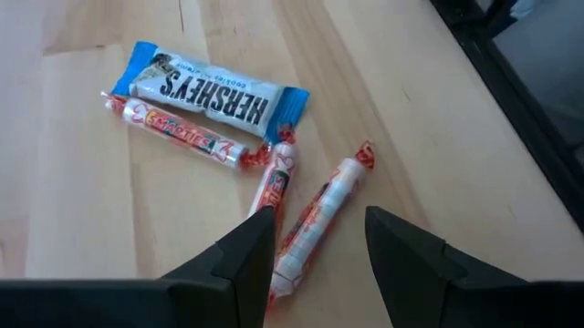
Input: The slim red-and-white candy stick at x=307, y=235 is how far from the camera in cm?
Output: 11.9 cm
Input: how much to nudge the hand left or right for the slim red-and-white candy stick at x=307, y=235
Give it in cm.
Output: 0.5 cm to the left
